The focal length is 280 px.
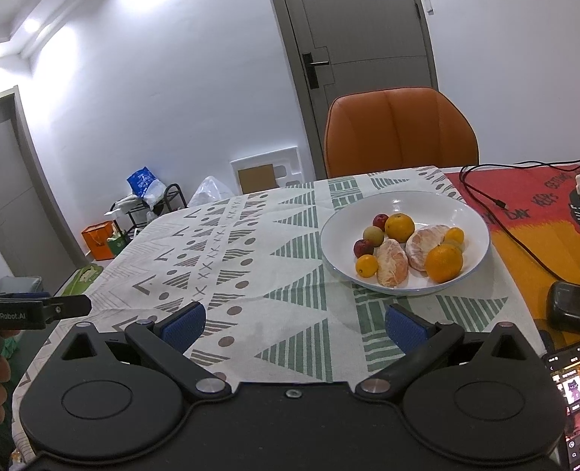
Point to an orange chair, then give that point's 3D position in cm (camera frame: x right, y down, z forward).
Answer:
(399, 132), at (32.6, -31.0, 76.0)

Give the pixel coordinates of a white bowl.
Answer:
[402, 204]

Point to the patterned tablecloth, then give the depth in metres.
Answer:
[271,252], 0.397 metres

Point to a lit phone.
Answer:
(572,395)

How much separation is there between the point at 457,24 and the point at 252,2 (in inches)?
45.61

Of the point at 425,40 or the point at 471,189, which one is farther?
the point at 425,40

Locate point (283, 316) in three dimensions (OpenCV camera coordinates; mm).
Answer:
(-7, 86, 290)

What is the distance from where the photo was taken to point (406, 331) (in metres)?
0.10

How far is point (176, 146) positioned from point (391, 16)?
65.23 inches

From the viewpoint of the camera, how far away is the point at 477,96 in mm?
960

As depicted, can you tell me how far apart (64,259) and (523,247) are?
10.340 ft

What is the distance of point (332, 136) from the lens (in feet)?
2.38

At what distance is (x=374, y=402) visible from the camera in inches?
1.99

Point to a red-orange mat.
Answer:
(530, 222)

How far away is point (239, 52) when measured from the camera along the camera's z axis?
4.713ft

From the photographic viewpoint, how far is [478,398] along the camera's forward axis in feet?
0.14

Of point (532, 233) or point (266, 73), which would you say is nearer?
point (532, 233)

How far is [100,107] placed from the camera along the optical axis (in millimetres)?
1659

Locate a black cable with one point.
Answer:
[512, 237]

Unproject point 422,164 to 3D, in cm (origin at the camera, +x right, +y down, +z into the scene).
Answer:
(39.8, -21.4, 76.6)

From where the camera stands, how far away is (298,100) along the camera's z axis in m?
1.57

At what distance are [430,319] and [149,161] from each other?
83.52 inches

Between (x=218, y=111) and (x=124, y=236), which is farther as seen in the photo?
(x=124, y=236)
